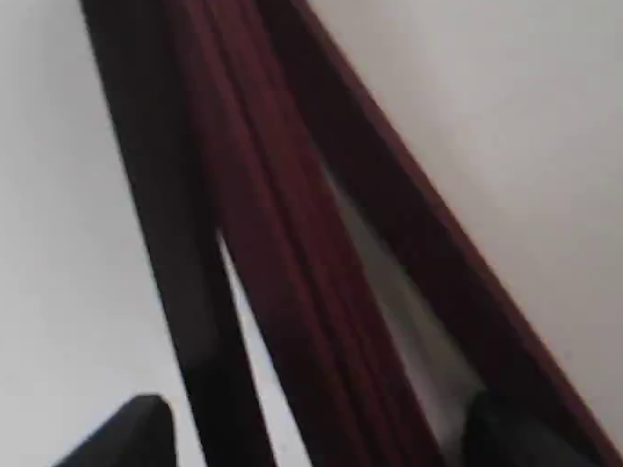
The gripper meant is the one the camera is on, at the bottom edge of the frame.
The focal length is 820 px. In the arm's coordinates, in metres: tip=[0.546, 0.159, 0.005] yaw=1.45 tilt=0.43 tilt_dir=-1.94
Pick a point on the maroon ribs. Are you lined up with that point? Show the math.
Maroon ribs: pixel (291, 274)
Spot straight below the gripper: (330, 443)
Gap right in the picture ≈ 0.001 m
Gap up in the picture ≈ 0.030 m
Picture right, in the arm's axes = (cos(yaw), sin(yaw)) = (cos(1.45), sin(1.45)) = (0.121, 0.993)
Picture up, in the arm's axes = (-sin(yaw), cos(yaw)) = (-0.993, 0.121)
Move = gap right × picture right + gap up × picture up = 0.001 × (0.121, 0.993) + 0.030 × (-0.993, 0.121) = (-0.030, 0.005) m
New position = tip + move = (0.546, 0.159) + (-0.030, 0.005) = (0.516, 0.164) m
Length of the move = √((-0.030)² + 0.005²) = 0.030 m
Lined up (within 0.02 m)? 0.030 ≥ 0.02, so no
